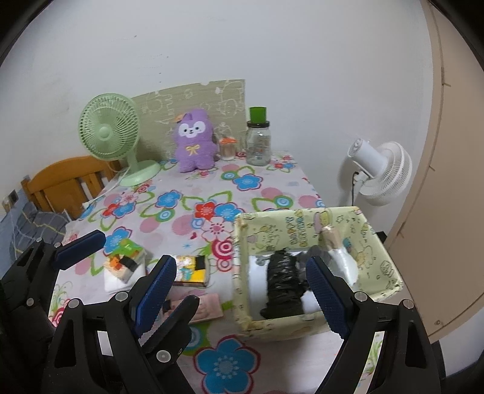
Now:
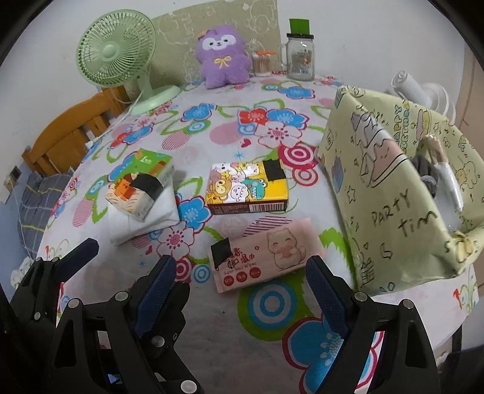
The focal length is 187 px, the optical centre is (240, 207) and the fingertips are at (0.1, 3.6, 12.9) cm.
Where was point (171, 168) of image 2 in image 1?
[143, 254]
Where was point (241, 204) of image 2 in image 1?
[178, 282]
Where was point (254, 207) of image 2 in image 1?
[186, 284]
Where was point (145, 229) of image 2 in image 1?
[127, 287]
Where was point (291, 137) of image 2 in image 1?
[224, 232]
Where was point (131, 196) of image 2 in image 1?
[119, 269]
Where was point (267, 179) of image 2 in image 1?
[194, 268]
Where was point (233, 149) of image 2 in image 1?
[184, 240]
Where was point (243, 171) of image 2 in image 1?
[183, 261]
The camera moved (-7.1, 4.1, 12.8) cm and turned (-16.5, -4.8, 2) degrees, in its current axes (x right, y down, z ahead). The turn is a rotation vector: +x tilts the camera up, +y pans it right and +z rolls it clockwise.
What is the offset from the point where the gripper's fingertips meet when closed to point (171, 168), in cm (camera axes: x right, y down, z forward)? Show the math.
Match in image 1: (143, 254)
Lens distortion: too large to triangulate
Estimated depth ≈ 18.4 cm
Right of the camera ≈ -7.2 cm
Down from the camera ≈ -4.1 cm
Offset = (right, down, depth) - fingertips = (-7.2, -4.1, 18.4) - (0.1, 3.6, 12.9) = (-7.3, -7.7, 5.5) cm
Between the fingers? no
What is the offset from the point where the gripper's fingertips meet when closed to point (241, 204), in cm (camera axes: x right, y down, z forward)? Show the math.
Match in image 1: (178, 282)
Lens distortion: too large to triangulate
Estimated depth ≈ 16.3 cm
Right of the camera = (x - centre x) * depth / focal length = (241 - 240) * 16.3 / 187 = 0.1 cm
Down from the camera = (y - centre y) * depth / focal length = (204 - 207) * 16.3 / 187 = -0.3 cm
Offset = (right, down, depth) - fingertips = (0.1, -0.3, 16.3) - (0.1, 3.6, 12.9) = (0.0, -3.9, 3.4) cm
Between the fingers? no
